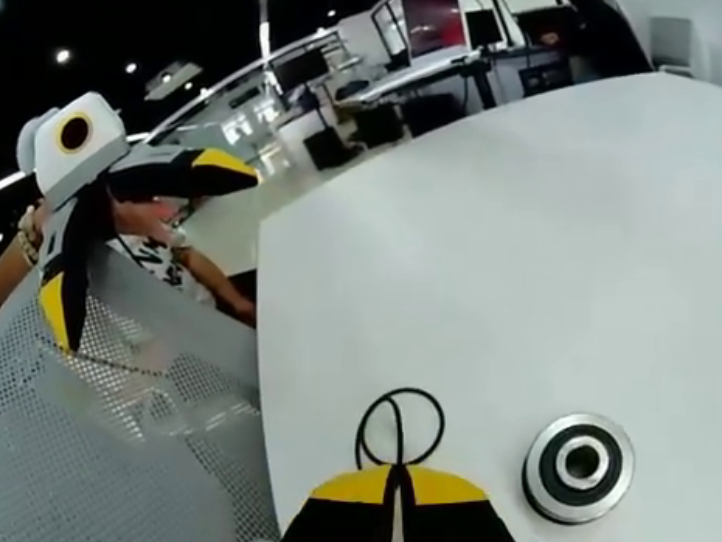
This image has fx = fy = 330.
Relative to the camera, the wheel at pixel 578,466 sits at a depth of 8.0 cm.
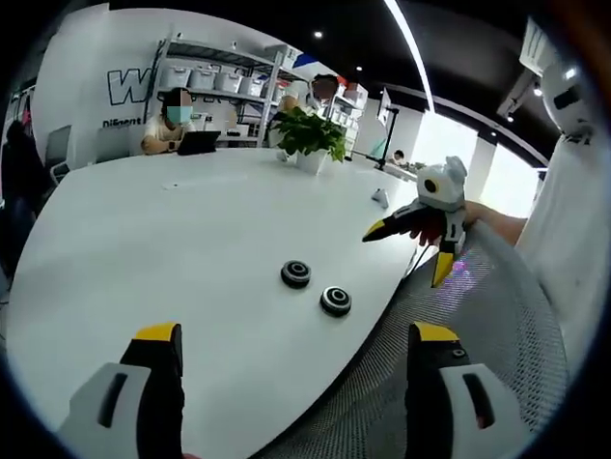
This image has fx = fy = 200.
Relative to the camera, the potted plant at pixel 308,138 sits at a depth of 86.9 cm.
